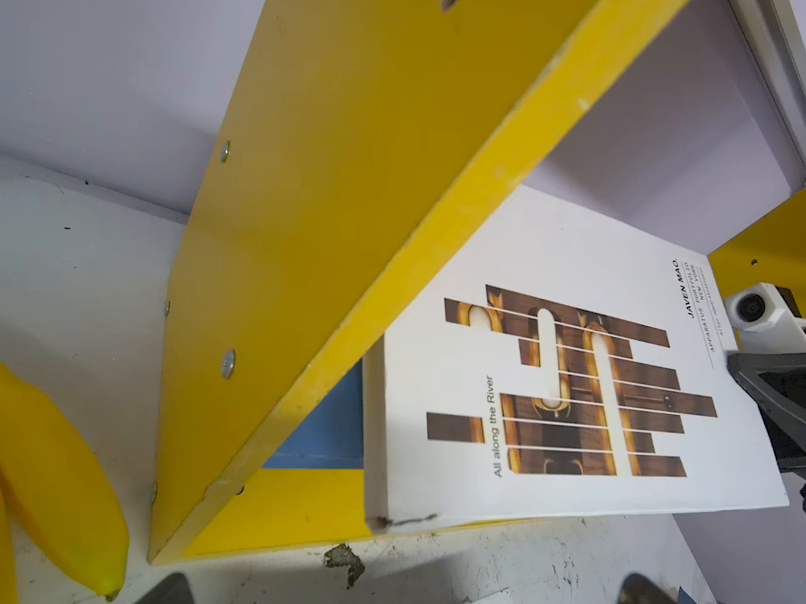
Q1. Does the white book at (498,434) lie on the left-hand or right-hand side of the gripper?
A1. Hmm, right.

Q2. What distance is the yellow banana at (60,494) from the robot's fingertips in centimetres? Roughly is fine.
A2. roughly 17 centimetres

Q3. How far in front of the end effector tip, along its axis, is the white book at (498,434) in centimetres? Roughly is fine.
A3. Approximately 7 centimetres.

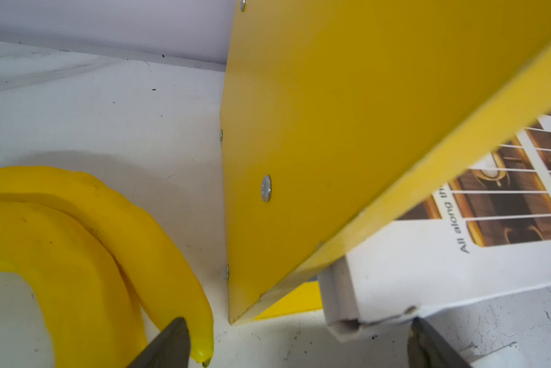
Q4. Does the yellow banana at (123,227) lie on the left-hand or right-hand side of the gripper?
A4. Hmm, left.

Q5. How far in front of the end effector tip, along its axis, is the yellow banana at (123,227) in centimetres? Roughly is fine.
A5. Approximately 8 centimetres.

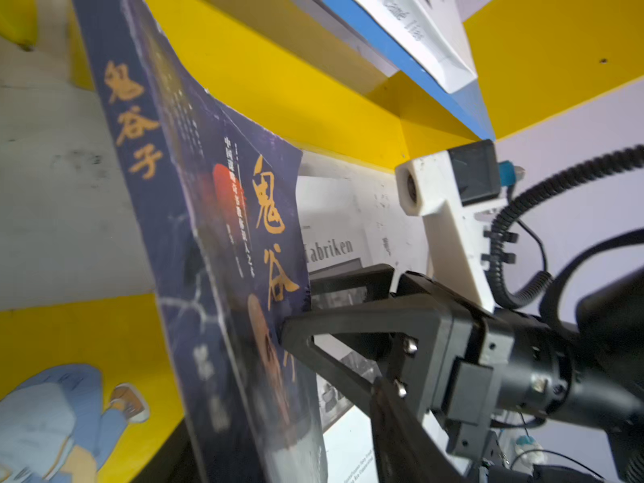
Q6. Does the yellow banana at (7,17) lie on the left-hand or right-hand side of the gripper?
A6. Hmm, left.

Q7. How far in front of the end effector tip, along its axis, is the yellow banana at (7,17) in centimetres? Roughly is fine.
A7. Approximately 9 centimetres.

